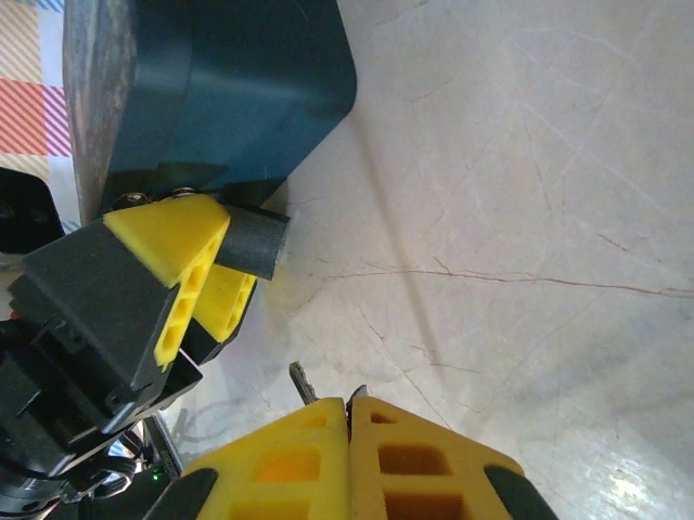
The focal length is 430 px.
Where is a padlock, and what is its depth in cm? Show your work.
Location: (251, 241)
Edge pixels: (241, 271), (259, 207)
Size in the image = sqrt((259 - 241)**2 + (271 - 207)**2) = 66 px
Physical size ~ 2.8 cm
Depth = focal length * physical size / size in the image = 430 * 2.8 / 66 = 18.2 cm
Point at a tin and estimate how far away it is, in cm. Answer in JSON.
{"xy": [239, 76], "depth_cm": 12.4}
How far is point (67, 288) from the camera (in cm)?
13.6
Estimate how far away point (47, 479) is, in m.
0.17
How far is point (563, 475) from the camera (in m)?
0.10
